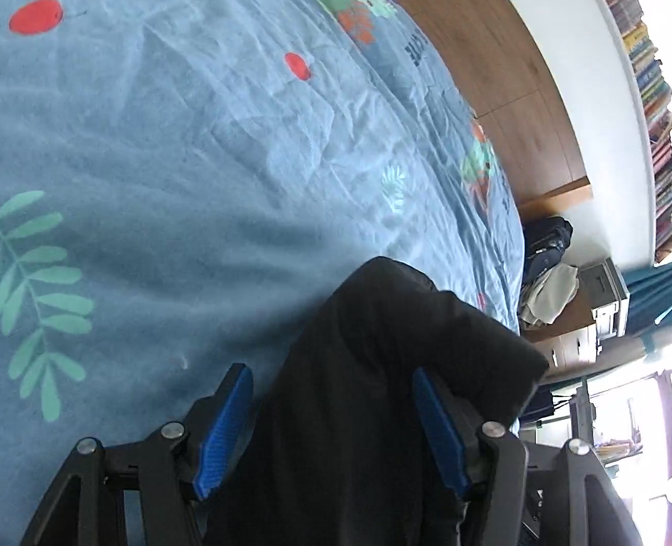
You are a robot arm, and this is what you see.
The camera's distance to the spot at pixel x=310, y=296 comes out to 214 mm.
Relative to the camera, the spot at pixel x=343, y=112 sits at a depth of 362 mm.
Of the spot at pixel x=299, y=216 and the spot at pixel x=445, y=124, the one with the larger depth is the spot at pixel x=445, y=124.
Of the spot at pixel x=518, y=141 and the spot at pixel x=199, y=228, the more remote from the camera is the spot at pixel x=518, y=141.
In this image, the depth of the spot at pixel x=84, y=428 is roughly 82 mm.
